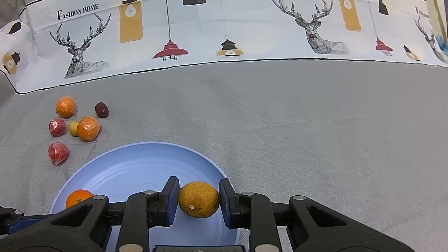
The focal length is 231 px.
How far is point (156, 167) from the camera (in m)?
0.27
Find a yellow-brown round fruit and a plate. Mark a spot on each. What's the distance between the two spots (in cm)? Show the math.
Yellow-brown round fruit: pixel (198, 199), depth ≈ 12.7 cm
Plate: pixel (135, 171), depth ≈ 26.6 cm
Difference in the image plane ≈ 7.8 cm
Depth difference = 26.6 − 12.7 = 13.9 cm
Straight-line distance = √(difference in the image plane² + depth difference²) = √(7.8² + 13.9²) = 15.9 cm
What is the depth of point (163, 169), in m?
0.27
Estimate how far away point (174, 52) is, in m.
0.52
